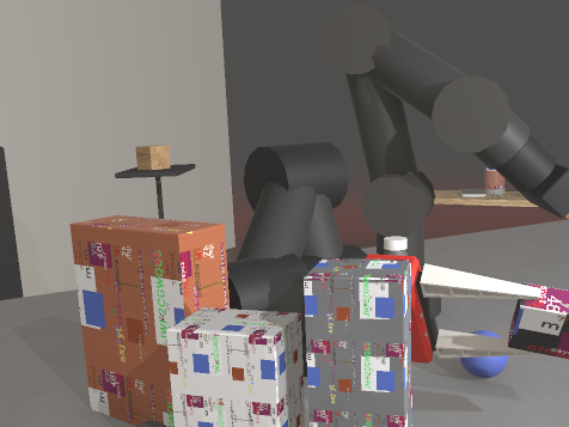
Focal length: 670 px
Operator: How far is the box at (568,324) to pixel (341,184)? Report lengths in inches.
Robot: 13.9 inches
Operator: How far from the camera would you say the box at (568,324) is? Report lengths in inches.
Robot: 23.1 inches
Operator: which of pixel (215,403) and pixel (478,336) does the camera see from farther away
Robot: pixel (478,336)
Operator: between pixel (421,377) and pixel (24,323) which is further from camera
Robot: pixel (24,323)
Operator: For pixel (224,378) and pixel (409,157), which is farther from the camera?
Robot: pixel (409,157)
